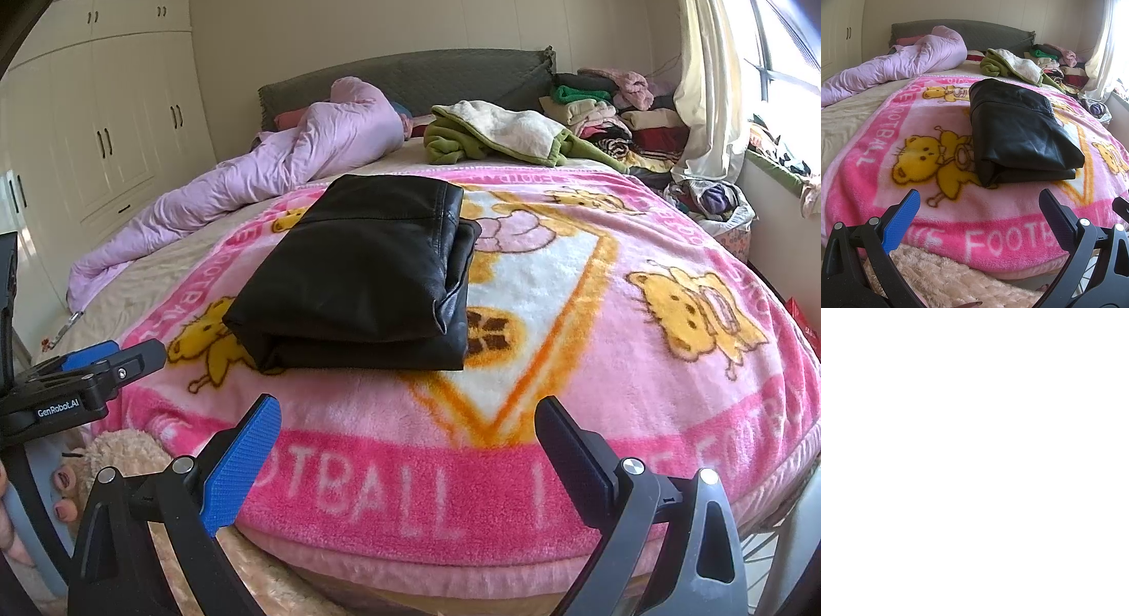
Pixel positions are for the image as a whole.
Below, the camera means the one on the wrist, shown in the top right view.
**Say which is more distant from the camera: the pink cartoon blanket at x=889, y=151 or the headboard at x=979, y=31.**
headboard

**does the camera sit more than 300 millimetres from the lilac duvet at x=903, y=69
(yes/no)**
yes

**Depth to the spot at pixel x=884, y=61, please. Give it in millimeters. Just the number.**
580

